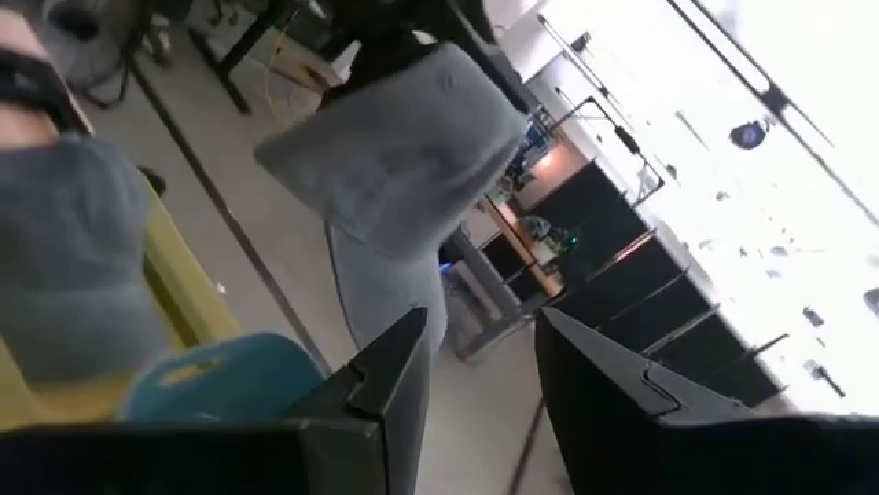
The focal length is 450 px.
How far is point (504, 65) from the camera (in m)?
0.231
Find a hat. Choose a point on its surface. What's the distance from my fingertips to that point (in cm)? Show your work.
Where the fingertips would meet: at (491, 324), depth ≈ 10.9 cm
Hat: at (84, 330), depth ≈ 34.2 cm
Forward = object depth - fingertip depth = 34.2 - 10.9 = 23.3 cm
Right of the fingertips ≈ -29.4 cm
Down from the fingertips ≈ 4.5 cm
Distance = √(forward² + right² + down²) = √(23.3² + (-29.4)² + 4.5²) = 37.8 cm
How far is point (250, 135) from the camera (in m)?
2.902
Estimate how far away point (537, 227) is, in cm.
344.1
